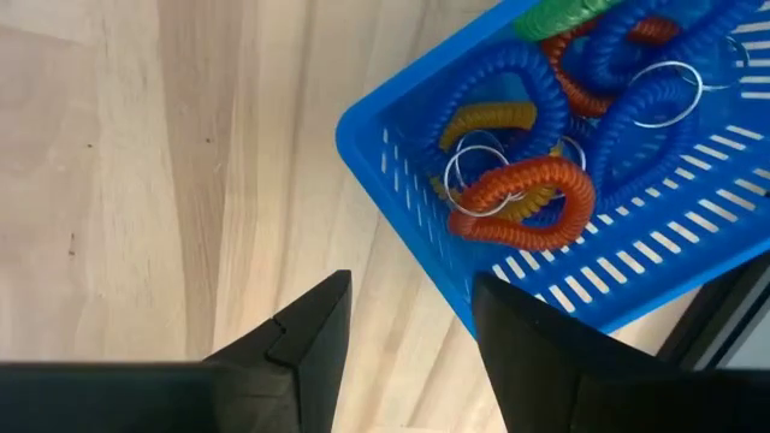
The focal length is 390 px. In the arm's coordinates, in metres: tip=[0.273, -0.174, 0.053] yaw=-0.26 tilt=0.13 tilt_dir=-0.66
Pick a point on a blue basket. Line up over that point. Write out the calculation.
Blue basket: at (409, 156)
Going straight down, the gripper lands at: (415, 275)
Offset right in the image ≈ 0.006 m
Offset up in the image ≈ 0.022 m
Image right, in the arm's axes = (cos(yaw), sin(yaw)) = (cos(-0.26), sin(-0.26)) = (0.966, -0.257)
Image up, in the arm's axes = (-sin(yaw), cos(yaw)) = (0.257, 0.966)
Move = offset right × image right + offset up × image up = 0.006 × (0.966, -0.257) + 0.022 × (0.257, 0.966) = (0.011, 0.020) m
New position = tip + move = (0.273, -0.174) + (0.011, 0.020) = (0.284, -0.154) m
Length of the move = √(0.011² + 0.020²) = 0.023 m
Already lined up (within 0.02 m)? 0.023 ≥ 0.02, so no
